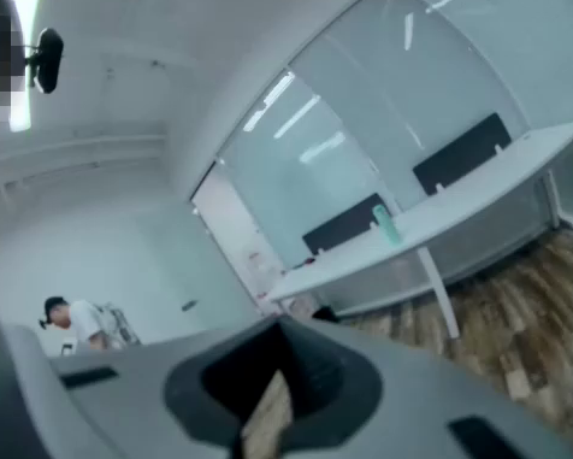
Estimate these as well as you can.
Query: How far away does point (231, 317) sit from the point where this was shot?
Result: That's 226 cm.
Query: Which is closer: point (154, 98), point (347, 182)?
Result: That would be point (347, 182).
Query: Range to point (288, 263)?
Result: It's about 199 cm away.
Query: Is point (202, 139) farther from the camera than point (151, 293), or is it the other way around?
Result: Point (202, 139), by depth.
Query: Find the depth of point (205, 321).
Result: Point (205, 321) sits about 201 cm away.
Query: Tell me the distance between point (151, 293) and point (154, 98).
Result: I'd say 262 cm.
